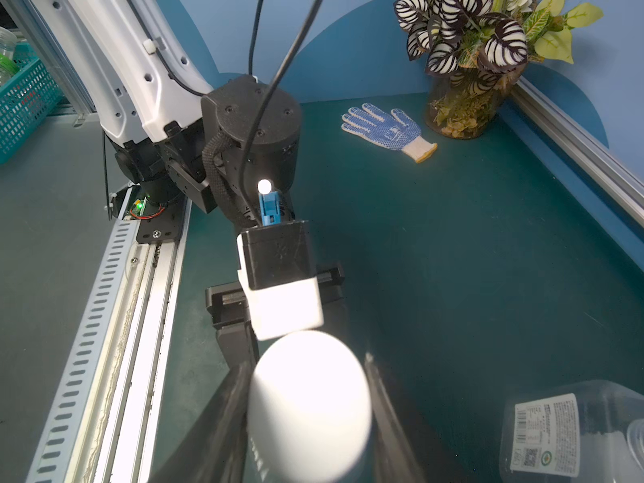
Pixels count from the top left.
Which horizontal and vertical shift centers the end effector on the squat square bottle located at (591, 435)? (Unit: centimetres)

Right: 22 cm; down: 14 cm.

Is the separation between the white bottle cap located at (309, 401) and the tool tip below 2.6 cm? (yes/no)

Yes.

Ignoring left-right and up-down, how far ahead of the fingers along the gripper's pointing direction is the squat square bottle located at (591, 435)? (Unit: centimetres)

Roughly 6 cm.

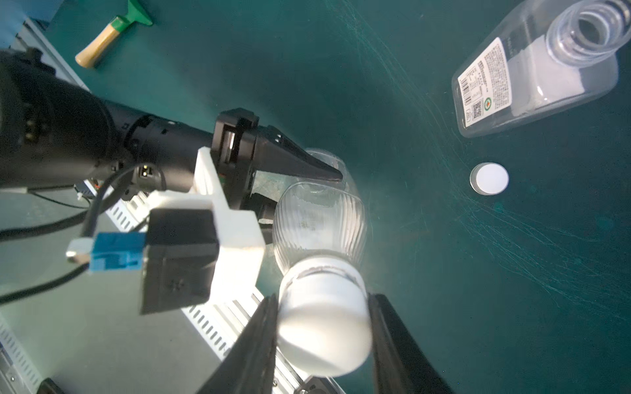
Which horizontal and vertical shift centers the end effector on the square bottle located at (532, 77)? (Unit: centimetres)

Right: 16 cm; up: 8 cm.

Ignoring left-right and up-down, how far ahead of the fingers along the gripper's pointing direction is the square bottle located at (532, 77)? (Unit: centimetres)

Roughly 13 cm.

